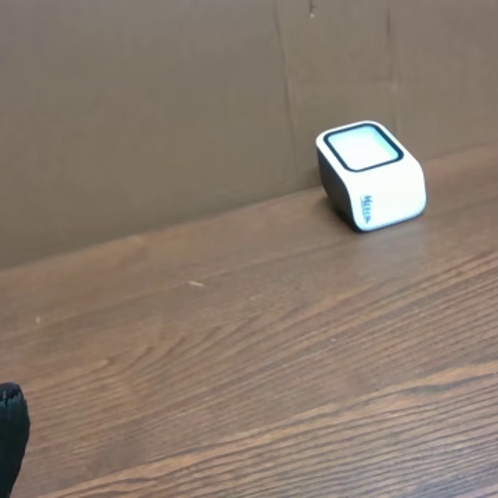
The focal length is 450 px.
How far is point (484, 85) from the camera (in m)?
0.629
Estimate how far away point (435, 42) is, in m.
0.591
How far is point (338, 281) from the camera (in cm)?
43.5
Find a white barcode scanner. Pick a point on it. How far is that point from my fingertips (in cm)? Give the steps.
Where the fingertips would meet: at (255, 409), depth ~ 9.5 cm
White barcode scanner: at (370, 170), depth ~ 49.1 cm
Ahead = object depth - fingertip depth = 49.1 - 9.5 = 39.6 cm
Right of the fingertips ~ 12.1 cm
Down from the fingertips ~ -12.1 cm
Straight-line distance = sqrt(ahead**2 + right**2 + down**2) = sqrt(39.6**2 + 12.1**2 + (-12.1)**2) = 43.1 cm
